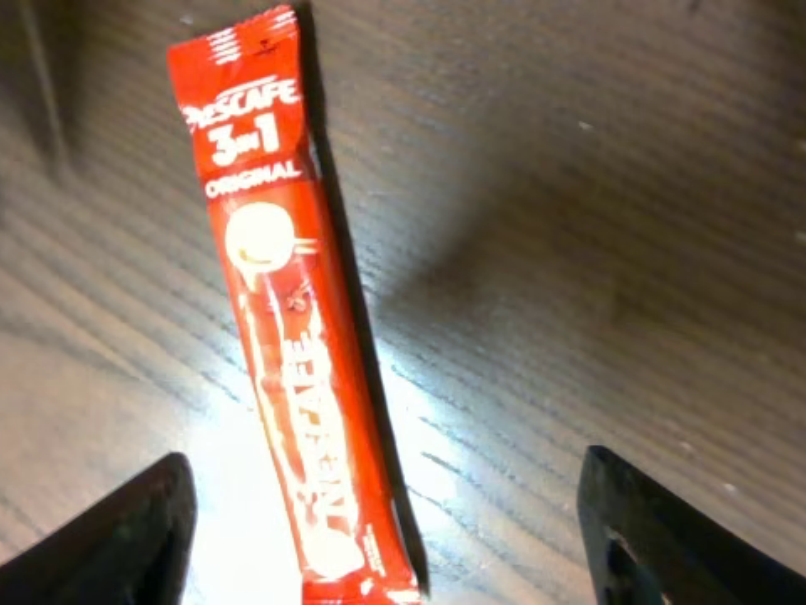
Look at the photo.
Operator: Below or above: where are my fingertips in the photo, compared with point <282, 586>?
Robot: Above
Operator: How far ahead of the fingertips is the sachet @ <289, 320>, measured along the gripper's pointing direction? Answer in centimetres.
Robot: 4.5 cm
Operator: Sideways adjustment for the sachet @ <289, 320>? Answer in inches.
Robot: Left 0.8 in
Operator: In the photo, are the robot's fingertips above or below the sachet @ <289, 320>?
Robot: Below
